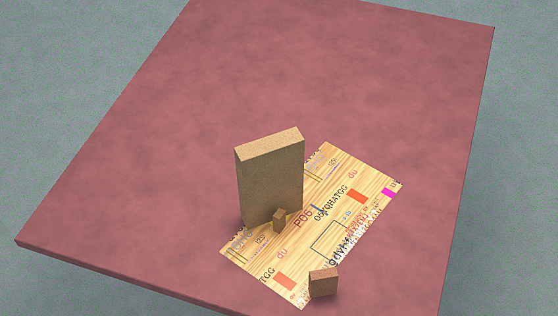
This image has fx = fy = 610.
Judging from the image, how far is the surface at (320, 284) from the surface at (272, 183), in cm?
21.1 cm

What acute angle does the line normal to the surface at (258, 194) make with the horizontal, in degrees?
0 deg

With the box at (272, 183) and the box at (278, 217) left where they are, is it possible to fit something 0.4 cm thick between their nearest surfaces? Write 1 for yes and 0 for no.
1

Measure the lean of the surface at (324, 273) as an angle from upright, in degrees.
90 deg

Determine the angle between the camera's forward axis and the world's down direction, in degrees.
40 deg

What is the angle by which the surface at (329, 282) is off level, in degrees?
90 deg

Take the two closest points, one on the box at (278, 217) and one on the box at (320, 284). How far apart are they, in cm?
13.6 cm

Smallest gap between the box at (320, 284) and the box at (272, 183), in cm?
17.2 cm

